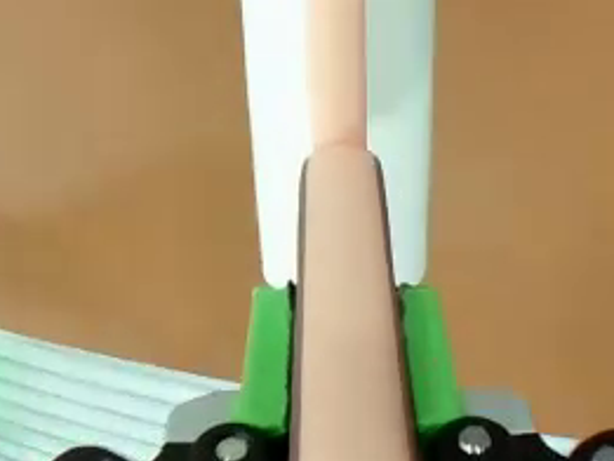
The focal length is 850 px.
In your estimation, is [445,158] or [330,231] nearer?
[330,231]

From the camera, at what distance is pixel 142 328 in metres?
0.642

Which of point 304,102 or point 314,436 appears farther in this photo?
point 304,102

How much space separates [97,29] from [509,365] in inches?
13.88

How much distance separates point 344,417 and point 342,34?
0.092m

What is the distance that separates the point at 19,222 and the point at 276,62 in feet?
1.634

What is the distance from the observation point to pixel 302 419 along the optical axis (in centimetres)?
13.1

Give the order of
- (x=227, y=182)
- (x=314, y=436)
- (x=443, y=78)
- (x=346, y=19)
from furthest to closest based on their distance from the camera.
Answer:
1. (x=227, y=182)
2. (x=443, y=78)
3. (x=346, y=19)
4. (x=314, y=436)

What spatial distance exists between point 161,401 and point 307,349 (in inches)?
26.96

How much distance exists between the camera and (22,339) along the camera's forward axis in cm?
83.7

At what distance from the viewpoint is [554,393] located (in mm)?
536

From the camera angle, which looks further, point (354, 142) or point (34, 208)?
point (34, 208)

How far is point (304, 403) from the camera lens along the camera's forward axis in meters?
0.133

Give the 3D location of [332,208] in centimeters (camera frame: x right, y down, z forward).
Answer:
(0.5, -0.5, 17.4)

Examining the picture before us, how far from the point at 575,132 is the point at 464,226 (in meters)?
0.091

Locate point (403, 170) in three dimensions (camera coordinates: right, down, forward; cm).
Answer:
(2.5, -1.5, 21.9)

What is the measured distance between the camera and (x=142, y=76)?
21.77 inches

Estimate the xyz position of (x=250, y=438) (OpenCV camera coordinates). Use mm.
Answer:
(-9, 32, 128)

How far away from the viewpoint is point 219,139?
1.802 ft

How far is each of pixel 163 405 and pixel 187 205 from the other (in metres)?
0.287

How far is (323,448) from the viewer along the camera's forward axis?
4.86 inches

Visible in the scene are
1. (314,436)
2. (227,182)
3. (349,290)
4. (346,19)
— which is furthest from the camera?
(227,182)

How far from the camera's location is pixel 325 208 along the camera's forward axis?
0.570 ft
